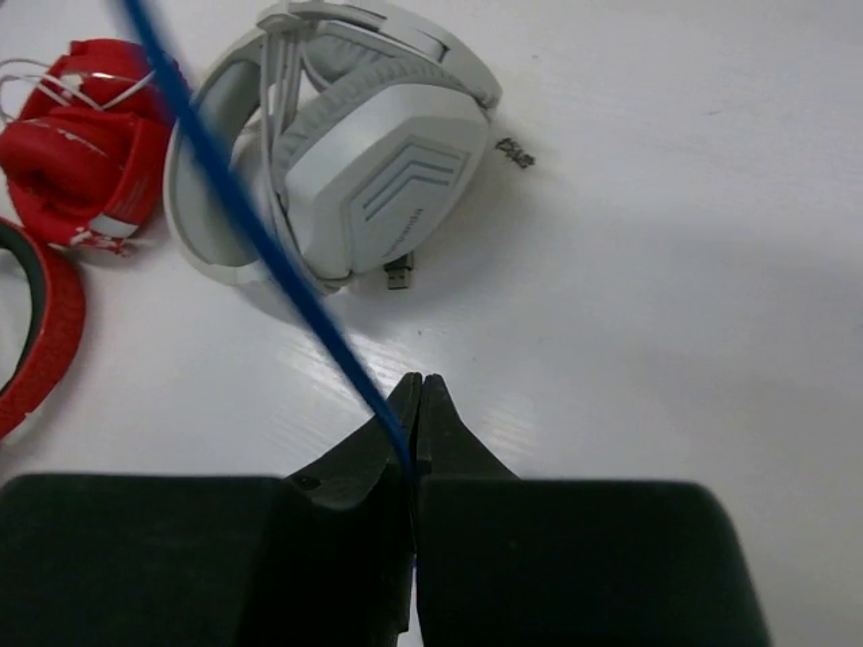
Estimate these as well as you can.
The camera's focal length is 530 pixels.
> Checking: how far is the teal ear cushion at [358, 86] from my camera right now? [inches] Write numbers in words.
nine inches
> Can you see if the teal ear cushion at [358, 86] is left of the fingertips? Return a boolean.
true
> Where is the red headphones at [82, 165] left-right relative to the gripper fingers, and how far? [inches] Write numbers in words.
eight inches to the left
